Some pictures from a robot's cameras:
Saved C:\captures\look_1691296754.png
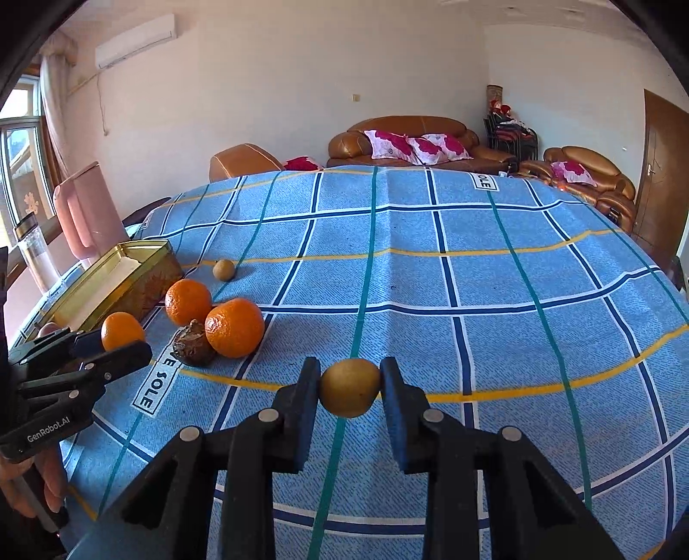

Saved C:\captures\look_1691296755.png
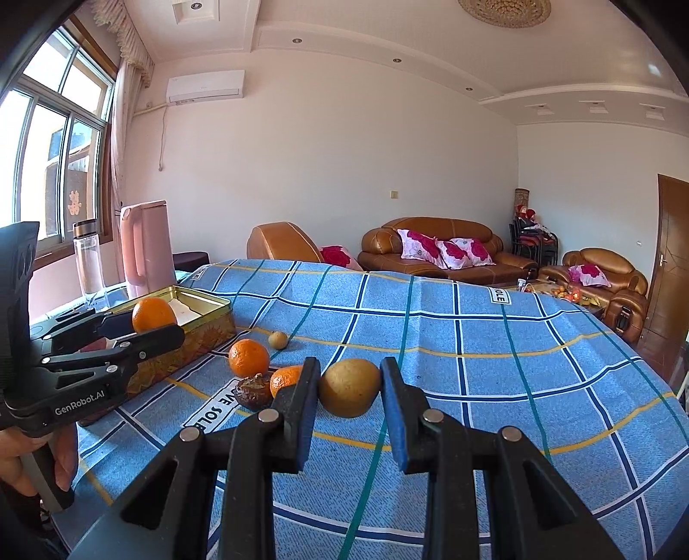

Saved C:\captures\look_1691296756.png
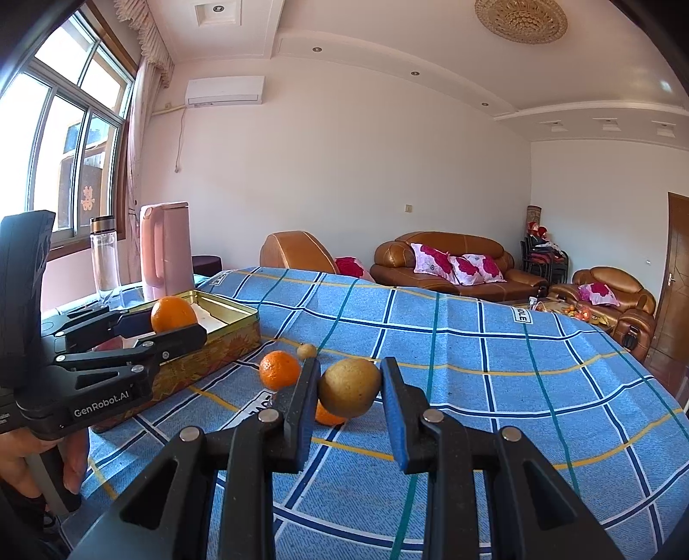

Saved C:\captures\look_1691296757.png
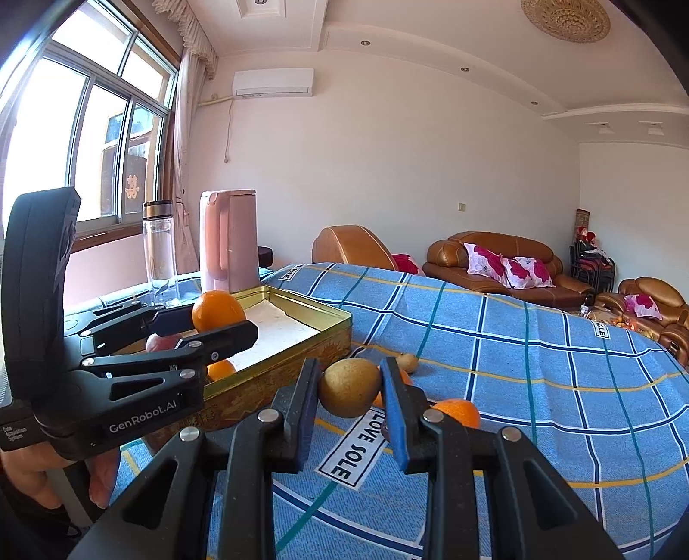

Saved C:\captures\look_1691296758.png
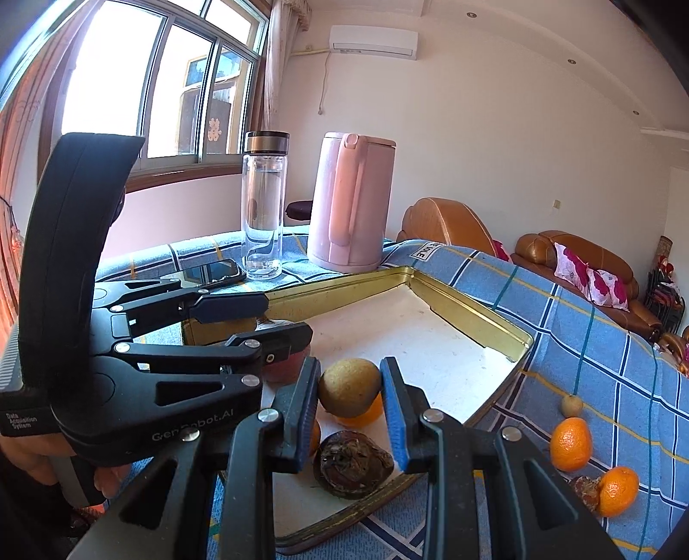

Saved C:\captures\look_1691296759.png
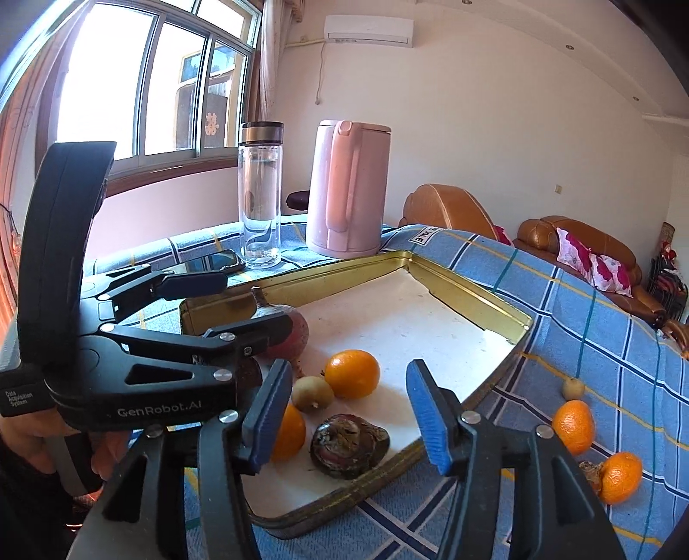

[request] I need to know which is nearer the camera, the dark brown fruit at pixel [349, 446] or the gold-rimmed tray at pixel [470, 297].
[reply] The dark brown fruit is nearer the lens.
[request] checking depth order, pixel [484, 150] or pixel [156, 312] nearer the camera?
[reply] That would be pixel [156, 312].
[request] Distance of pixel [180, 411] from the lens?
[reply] 2.9 inches from the camera.
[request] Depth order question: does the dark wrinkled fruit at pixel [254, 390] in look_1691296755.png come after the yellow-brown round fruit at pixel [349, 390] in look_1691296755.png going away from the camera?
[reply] Yes
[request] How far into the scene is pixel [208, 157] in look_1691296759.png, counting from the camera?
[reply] The depth is 56.2 inches.
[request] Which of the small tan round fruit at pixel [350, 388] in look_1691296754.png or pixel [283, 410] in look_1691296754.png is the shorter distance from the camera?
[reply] It's pixel [283, 410] in look_1691296754.png.
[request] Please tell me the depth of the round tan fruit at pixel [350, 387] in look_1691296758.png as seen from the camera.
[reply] 4.0 inches or so.
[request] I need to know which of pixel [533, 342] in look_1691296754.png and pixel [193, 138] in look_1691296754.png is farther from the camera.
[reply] Pixel [193, 138] in look_1691296754.png, by depth.
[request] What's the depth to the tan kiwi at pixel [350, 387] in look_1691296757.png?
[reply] Estimated at 4.0 inches.
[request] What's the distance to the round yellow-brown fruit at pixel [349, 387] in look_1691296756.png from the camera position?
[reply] I'd estimate 4.0 inches.
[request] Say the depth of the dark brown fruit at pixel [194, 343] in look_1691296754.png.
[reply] About 6.9 inches.
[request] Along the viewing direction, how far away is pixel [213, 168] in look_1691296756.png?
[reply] Around 83.4 inches.
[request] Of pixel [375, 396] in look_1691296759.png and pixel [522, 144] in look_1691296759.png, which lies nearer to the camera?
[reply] Pixel [375, 396] in look_1691296759.png, I think.
